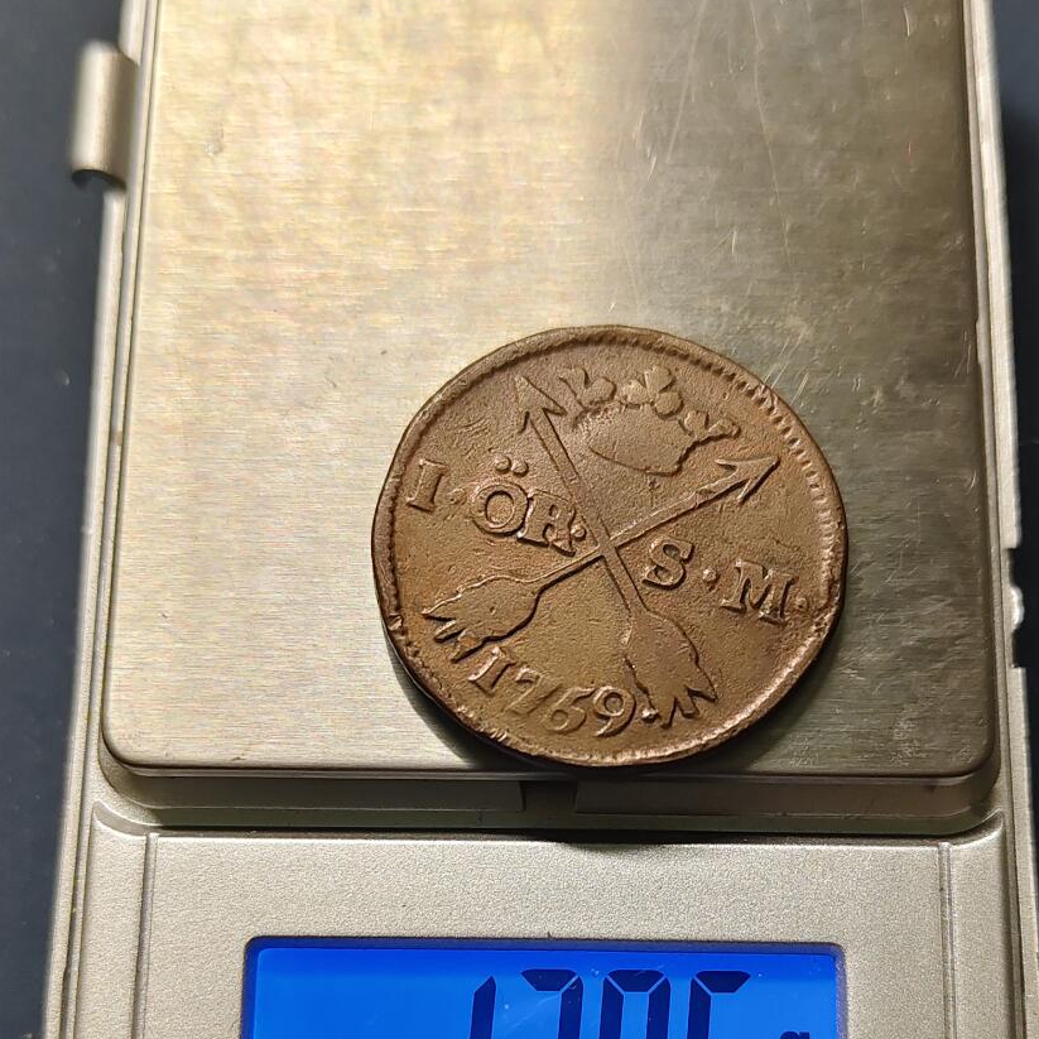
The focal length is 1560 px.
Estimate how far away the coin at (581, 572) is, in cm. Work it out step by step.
Endpoints: (372, 545), (845, 545)
Real span ≈ 3.1 cm
Span in the image = 845 - 372 = 473 px
Distance from the camera = focal length * real span / span in the image = 1560 * 3.1 / 473 = 10.2 cm
